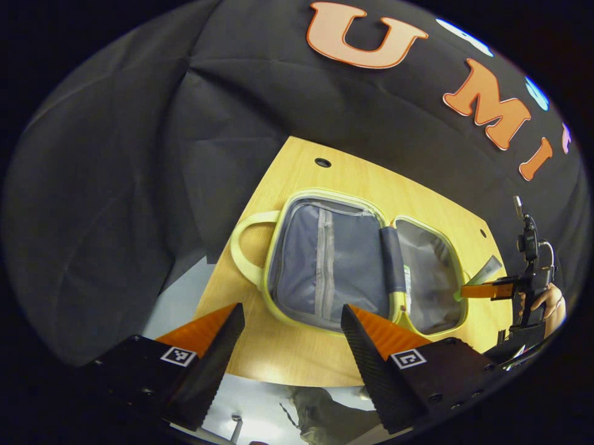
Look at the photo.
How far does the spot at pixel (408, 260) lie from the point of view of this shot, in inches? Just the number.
16.9
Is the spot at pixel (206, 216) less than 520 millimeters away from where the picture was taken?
no
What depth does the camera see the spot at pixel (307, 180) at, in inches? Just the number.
20.7
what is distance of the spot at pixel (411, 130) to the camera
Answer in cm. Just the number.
52.5
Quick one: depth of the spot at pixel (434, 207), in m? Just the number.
0.632
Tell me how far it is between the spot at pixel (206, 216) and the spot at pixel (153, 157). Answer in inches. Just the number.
16.7
